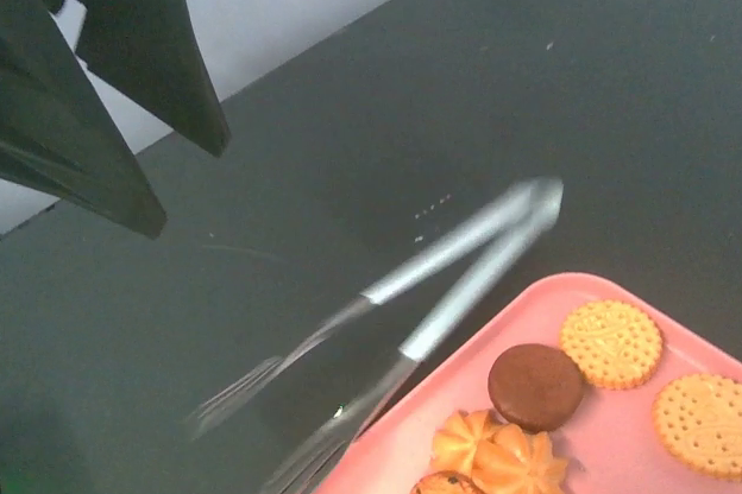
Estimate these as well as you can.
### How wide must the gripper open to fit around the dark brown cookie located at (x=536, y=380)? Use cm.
4.2 cm

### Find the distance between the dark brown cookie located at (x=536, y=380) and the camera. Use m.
0.252 m

